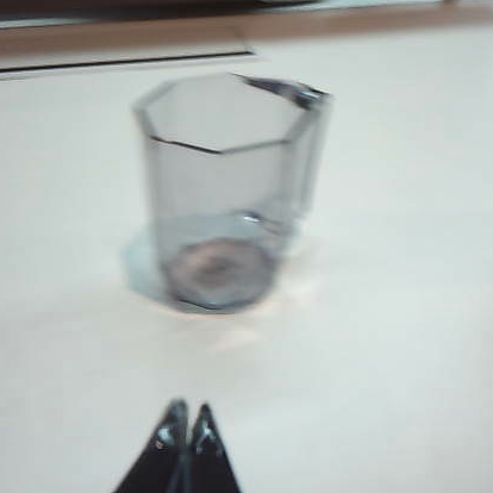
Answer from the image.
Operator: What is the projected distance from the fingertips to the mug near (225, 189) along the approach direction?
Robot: Roughly 14.6 centimeters
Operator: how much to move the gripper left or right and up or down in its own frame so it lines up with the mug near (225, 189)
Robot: 0.1 centimeters to the left and 2.8 centimeters down
